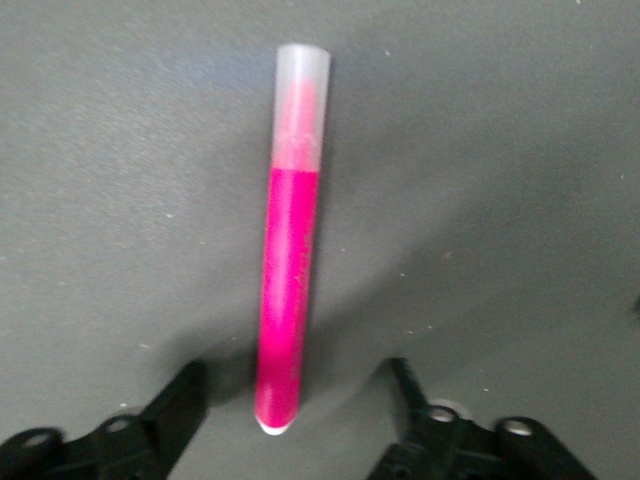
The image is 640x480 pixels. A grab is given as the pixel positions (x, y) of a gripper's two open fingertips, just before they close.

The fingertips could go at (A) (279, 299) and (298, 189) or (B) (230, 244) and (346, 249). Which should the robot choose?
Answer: B

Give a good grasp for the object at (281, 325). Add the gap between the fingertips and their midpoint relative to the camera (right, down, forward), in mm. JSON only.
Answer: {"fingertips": [[233, 251], [342, 260]], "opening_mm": 38, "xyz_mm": [-12, 4, 136]}

